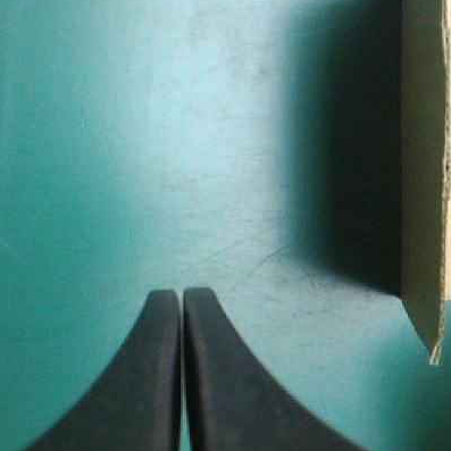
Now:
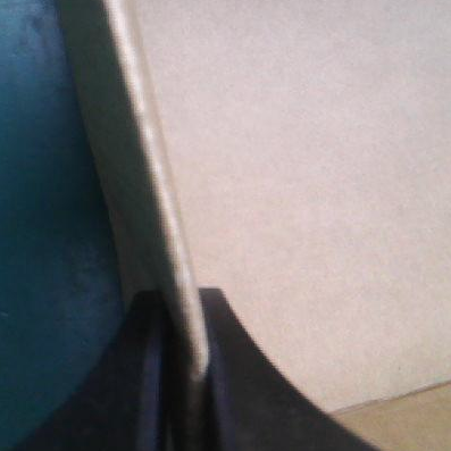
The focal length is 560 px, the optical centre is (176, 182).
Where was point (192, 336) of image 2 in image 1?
moved
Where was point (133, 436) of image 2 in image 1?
on the gripper
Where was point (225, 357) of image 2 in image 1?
on the gripper
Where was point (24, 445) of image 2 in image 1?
on the gripper
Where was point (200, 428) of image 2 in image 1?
on the gripper
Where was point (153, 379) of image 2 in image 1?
on the gripper
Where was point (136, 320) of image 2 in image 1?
on the gripper
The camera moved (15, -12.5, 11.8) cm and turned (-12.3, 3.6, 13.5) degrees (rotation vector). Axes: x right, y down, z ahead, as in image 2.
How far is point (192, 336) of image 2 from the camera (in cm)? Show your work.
Same point in image 1: it moved, so can't triangulate
Depth by eye ~ 9.0 cm
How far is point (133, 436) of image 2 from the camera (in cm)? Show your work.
Same point in image 1: it moves with the camera, so can't triangulate
Depth by eye ~ 6.7 cm
